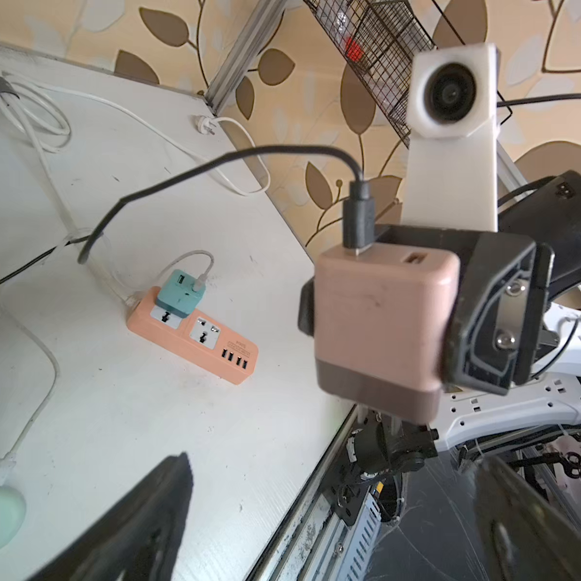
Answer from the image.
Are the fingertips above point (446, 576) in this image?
yes
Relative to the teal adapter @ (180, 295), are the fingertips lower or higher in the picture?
lower
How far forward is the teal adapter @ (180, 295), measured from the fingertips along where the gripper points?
0.266m
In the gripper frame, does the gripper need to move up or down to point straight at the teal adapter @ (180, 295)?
down
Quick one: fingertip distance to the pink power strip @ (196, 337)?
0.347m
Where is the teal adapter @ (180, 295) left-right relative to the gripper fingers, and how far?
0.173m to the left
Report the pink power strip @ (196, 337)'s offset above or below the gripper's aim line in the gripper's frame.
0.142m down
